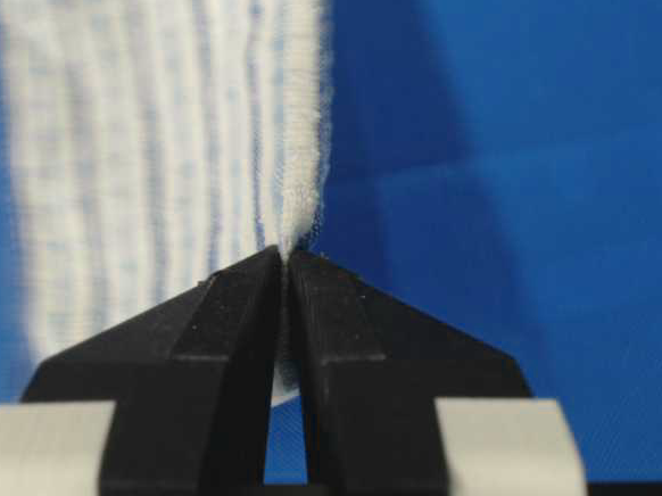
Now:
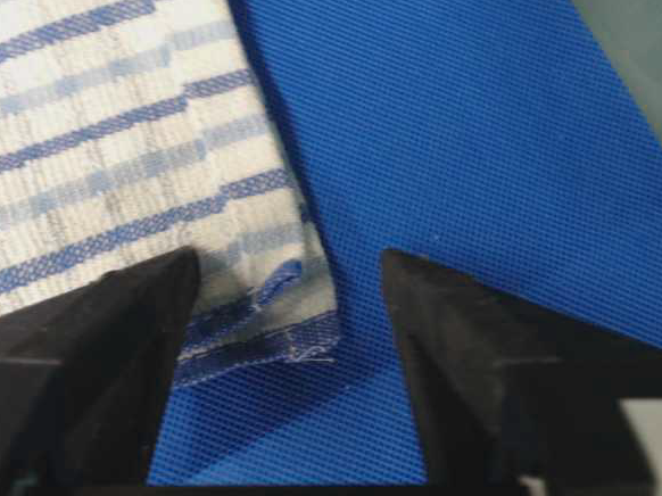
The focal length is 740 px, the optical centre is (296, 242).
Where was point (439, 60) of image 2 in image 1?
out of view
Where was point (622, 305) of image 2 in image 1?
out of view
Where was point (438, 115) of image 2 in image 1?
out of view
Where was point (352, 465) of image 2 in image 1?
out of view
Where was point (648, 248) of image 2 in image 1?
out of view
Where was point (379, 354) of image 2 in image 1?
out of view
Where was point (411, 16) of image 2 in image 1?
out of view
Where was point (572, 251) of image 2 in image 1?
out of view
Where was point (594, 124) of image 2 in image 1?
out of view
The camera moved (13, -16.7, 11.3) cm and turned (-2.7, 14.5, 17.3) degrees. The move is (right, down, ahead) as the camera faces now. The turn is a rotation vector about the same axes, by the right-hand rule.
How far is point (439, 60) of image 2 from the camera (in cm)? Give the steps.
In image 1: out of view, so can't triangulate
Estimated depth ≈ 18.9 cm
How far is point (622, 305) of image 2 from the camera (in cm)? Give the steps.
In image 1: out of view, so can't triangulate
Estimated depth ≈ 17.8 cm
